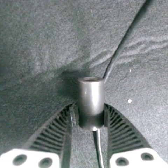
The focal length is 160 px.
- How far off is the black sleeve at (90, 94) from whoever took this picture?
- 11.1 cm
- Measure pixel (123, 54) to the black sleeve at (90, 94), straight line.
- 6.2 cm
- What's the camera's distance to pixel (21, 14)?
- 14.4 cm
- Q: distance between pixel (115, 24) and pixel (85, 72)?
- 5.3 cm
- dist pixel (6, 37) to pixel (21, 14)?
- 2.4 cm
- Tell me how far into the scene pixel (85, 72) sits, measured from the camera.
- 14.6 cm
